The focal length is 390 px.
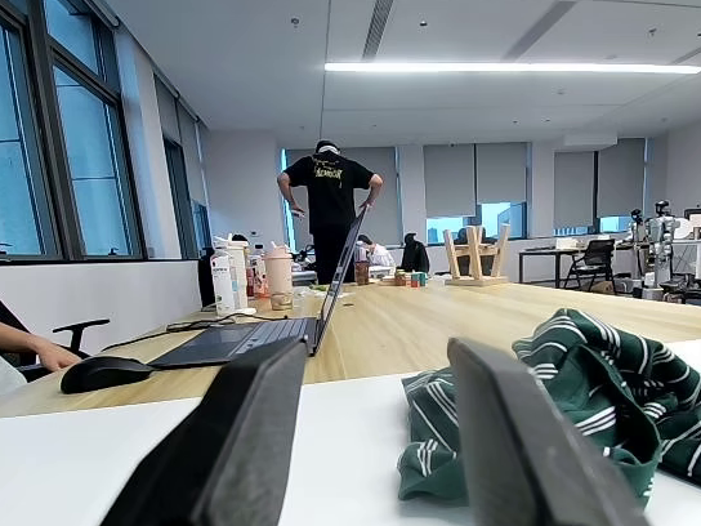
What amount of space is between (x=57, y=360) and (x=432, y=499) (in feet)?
3.414

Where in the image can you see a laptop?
(266, 325)

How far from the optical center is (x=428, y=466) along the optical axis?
192 millimetres

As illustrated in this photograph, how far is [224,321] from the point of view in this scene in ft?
2.722

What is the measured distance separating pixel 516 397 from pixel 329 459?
20.1cm

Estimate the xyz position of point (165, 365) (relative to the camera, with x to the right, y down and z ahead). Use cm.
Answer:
(-24.4, 13.6, 51.2)

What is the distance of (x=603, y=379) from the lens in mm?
210

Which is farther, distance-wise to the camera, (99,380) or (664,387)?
(99,380)

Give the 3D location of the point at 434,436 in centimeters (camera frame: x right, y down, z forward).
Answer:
(5.1, 10.5, 22.5)

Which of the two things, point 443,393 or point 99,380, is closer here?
point 443,393

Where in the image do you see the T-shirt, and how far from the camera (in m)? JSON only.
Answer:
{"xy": [586, 396], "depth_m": 0.212}

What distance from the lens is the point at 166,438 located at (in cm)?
6.1

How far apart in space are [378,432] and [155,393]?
264 millimetres

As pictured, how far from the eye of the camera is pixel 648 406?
0.702 feet

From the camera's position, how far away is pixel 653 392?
221mm

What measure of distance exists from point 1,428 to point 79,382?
4.92 inches

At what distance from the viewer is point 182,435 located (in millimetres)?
61

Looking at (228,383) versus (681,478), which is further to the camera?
(681,478)

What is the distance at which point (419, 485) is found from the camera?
0.187 m
